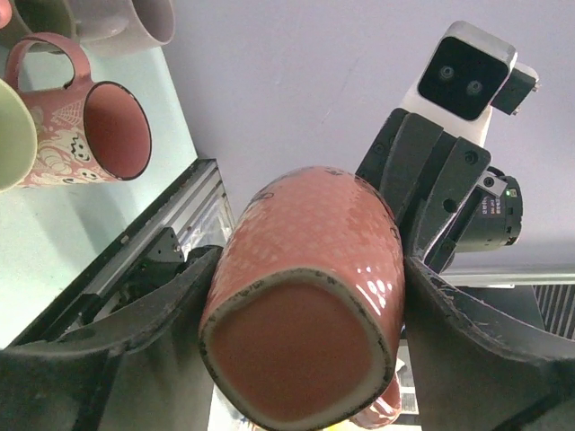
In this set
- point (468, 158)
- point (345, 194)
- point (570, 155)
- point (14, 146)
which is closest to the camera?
point (345, 194)

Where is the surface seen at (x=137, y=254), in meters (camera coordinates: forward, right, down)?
(0.544, -0.201, 0.053)

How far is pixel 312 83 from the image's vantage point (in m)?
0.661

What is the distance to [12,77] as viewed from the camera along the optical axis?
1.132ft

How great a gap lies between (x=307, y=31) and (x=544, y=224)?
0.568 meters

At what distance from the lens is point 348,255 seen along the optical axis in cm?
9.6

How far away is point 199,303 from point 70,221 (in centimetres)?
41.0

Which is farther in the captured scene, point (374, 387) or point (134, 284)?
point (134, 284)

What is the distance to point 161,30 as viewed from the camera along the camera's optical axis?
49.4 cm

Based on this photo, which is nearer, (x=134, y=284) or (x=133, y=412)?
(x=133, y=412)

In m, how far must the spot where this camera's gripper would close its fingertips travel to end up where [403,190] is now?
0.067

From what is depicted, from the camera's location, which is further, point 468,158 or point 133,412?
point 468,158

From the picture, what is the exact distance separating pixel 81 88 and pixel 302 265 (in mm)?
316

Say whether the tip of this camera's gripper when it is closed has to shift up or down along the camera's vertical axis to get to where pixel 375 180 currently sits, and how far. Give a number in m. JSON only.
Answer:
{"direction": "up", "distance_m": 0.038}

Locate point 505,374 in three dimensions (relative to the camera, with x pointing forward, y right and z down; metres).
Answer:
(0.059, 0.035, 0.026)

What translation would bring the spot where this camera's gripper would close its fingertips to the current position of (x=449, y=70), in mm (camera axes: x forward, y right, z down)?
(61, 79, -100)

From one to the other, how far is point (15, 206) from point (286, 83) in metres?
0.438

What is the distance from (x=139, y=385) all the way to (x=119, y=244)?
496mm

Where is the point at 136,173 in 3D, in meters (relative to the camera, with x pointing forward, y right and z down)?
(0.377, -0.141, -0.039)

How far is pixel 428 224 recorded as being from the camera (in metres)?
0.177

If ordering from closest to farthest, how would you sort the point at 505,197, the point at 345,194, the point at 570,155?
the point at 345,194 → the point at 505,197 → the point at 570,155

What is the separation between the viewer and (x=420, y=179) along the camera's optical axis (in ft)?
0.633

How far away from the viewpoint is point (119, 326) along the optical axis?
0.081 m

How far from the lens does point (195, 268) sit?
0.121 meters

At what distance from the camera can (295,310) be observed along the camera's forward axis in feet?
0.295

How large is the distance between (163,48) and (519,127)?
62.5 cm

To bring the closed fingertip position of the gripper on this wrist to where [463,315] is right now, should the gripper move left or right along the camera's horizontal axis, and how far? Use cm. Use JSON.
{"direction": "right", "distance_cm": 2.7}
